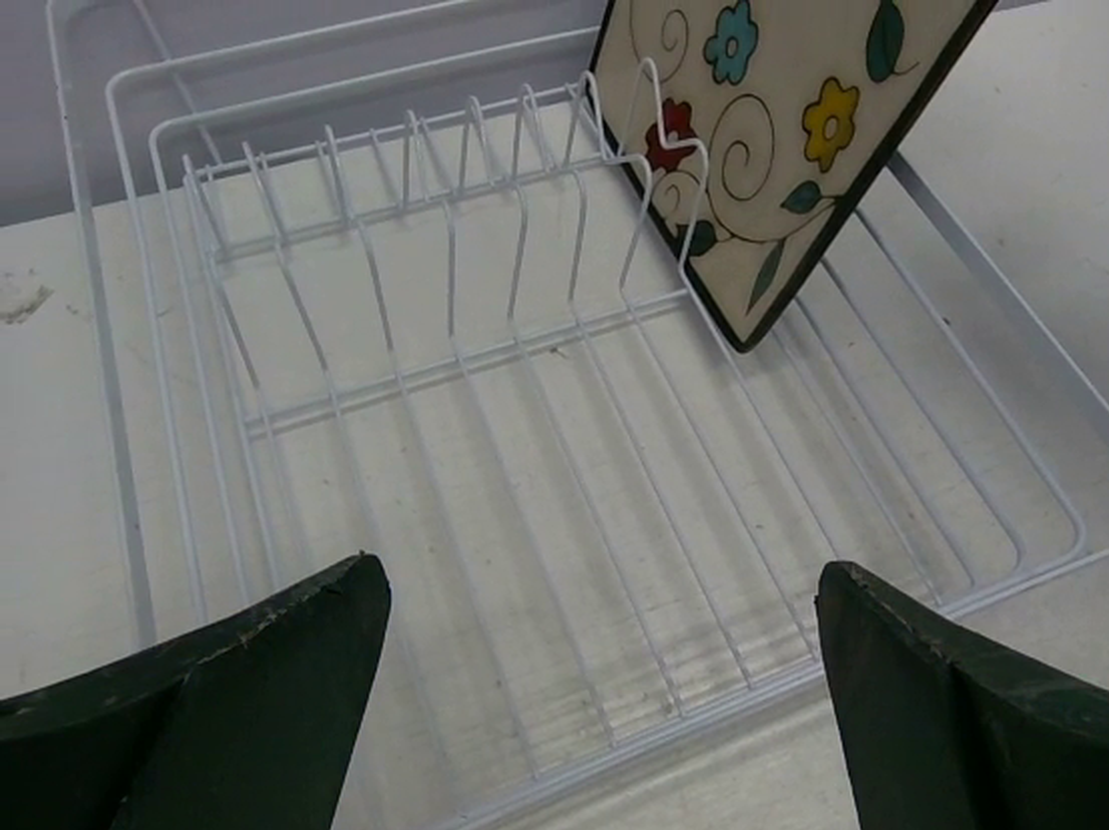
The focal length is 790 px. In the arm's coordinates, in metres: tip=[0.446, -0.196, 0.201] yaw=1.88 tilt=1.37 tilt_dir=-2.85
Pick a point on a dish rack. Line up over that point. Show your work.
Dish rack: pixel (416, 339)
Going straight down, the gripper lands at: (575, 746)
Offset right in the image ~ -0.086 m
Offset up in the image ~ 0.190 m
Image right, in the arm's axes = (cos(yaw), sin(yaw)) = (cos(1.88), sin(1.88)) = (-0.304, 0.953)
Image up, in the arm's axes = (-sin(yaw), cos(yaw)) = (-0.953, -0.304)
Move = offset right * image right + offset up * image up = -0.086 * (-0.304, 0.953) + 0.190 * (-0.953, -0.304) = (-0.155, -0.140) m
Target = tip + move = (0.446, -0.196) + (-0.155, -0.140) = (0.291, -0.336) m
Distance to move = sqrt((-0.155)**2 + (-0.140)**2) = 0.209 m
Lined up to begin with (within 0.02 m)? 0.209 >= 0.02, so no
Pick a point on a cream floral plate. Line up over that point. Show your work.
Cream floral plate: pixel (799, 91)
Going straight down, the gripper lands at: (575, 746)
Offset right in the image ~ 0.081 m
Offset up in the image ~ 0.243 m
Image right, in the arm's axes = (cos(yaw), sin(yaw)) = (cos(1.88), sin(1.88)) = (-0.304, 0.953)
Image up, in the arm's axes = (-sin(yaw), cos(yaw)) = (-0.953, -0.304)
Move = offset right * image right + offset up * image up = 0.081 * (-0.304, 0.953) + 0.243 * (-0.953, -0.304) = (-0.256, 0.003) m
Target = tip + move = (0.446, -0.196) + (-0.256, 0.003) = (0.190, -0.193) m
Distance to move = sqrt((-0.256)**2 + 0.003**2) = 0.256 m
Lined up to begin with (within 0.02 m)? 0.256 >= 0.02, so no
